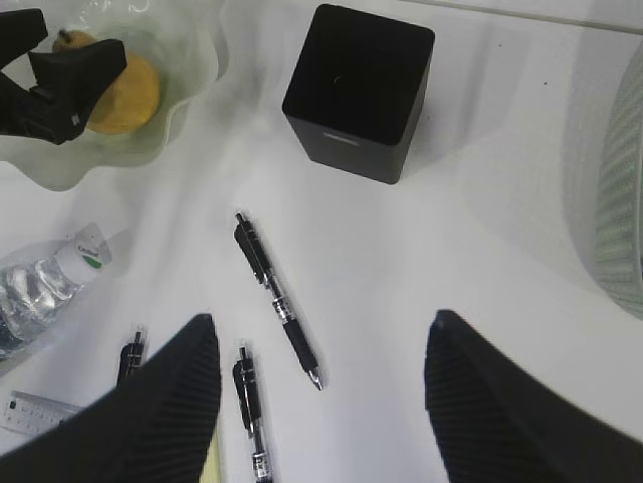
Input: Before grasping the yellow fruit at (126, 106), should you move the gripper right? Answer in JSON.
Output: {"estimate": false}
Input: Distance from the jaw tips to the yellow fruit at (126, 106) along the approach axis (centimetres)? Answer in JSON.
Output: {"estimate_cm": 28.7}
